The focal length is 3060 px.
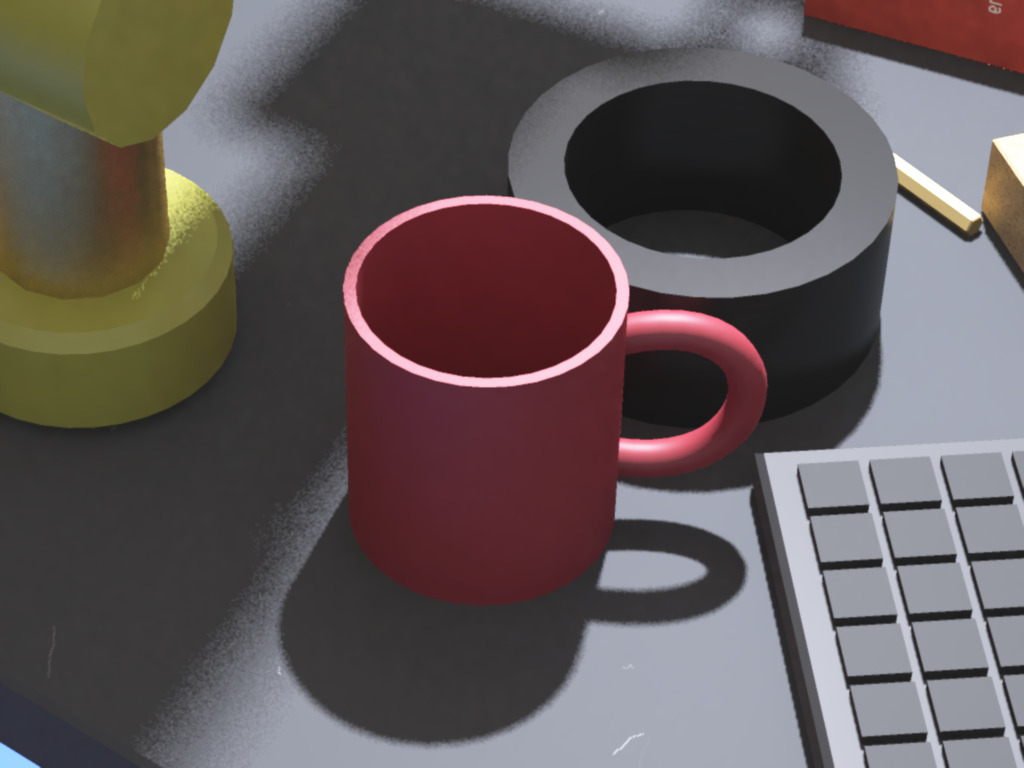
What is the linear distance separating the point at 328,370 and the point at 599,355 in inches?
4.99

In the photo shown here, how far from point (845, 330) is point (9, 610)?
23.5cm

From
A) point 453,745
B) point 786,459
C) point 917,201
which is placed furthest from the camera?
point 917,201

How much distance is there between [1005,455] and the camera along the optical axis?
0.81 m

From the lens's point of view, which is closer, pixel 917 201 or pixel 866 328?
pixel 866 328

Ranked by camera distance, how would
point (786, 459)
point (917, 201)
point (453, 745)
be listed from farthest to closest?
point (917, 201) → point (786, 459) → point (453, 745)

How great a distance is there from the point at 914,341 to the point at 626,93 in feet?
0.35

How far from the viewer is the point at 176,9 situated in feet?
2.49

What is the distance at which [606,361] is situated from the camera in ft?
2.44

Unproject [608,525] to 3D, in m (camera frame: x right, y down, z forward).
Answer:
(0.025, 0.037, 0.794)

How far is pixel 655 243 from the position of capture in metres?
0.89

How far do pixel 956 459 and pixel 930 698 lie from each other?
0.08m

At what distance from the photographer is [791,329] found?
811 mm

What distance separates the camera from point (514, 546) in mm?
768

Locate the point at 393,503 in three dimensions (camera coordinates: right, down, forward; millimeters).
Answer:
(-30, 30, 768)

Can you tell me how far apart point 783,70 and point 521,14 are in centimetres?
12.4

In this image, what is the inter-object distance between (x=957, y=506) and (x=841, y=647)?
2.43 inches

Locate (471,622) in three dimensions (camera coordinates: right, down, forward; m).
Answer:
(-0.010, 0.061, 0.778)

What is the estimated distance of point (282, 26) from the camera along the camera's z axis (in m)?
0.96

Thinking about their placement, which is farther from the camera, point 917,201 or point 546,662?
point 917,201

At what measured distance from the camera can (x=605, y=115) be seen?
33.80 inches

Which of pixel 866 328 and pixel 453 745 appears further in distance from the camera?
pixel 866 328

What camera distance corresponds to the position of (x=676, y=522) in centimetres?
80.5
